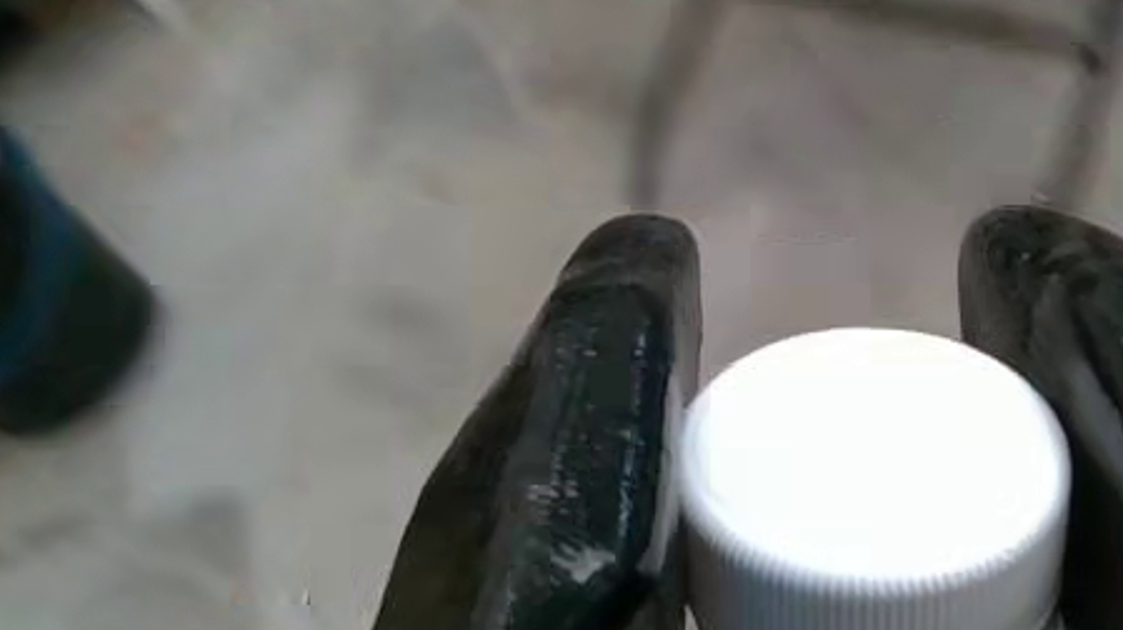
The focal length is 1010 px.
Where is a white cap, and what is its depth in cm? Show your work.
Location: (879, 473)
Opposite edges: (689, 533), (1064, 533)
Size in pixels = 1064 − 689 = 375 px
Physical size ≈ 2.4 cm
Distance = focal length × physical size ÷ size in pixels = 1010 × 2.4 ÷ 375 = 6.5 cm
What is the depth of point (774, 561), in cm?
6.3
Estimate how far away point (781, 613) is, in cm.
6.3
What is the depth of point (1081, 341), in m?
0.068
